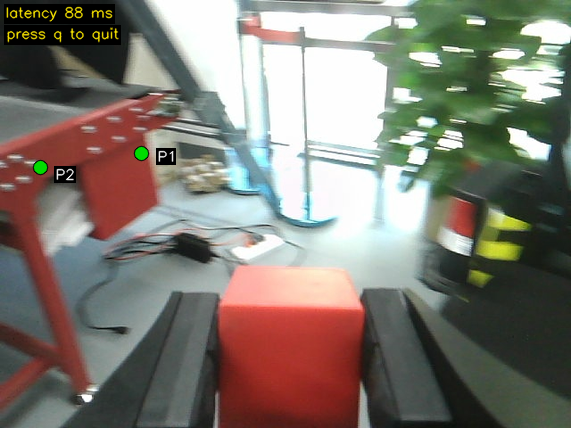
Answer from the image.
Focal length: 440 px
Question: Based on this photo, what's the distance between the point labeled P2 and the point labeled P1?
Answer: About 354 millimeters.

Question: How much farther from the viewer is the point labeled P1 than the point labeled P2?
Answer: About 334 millimeters.

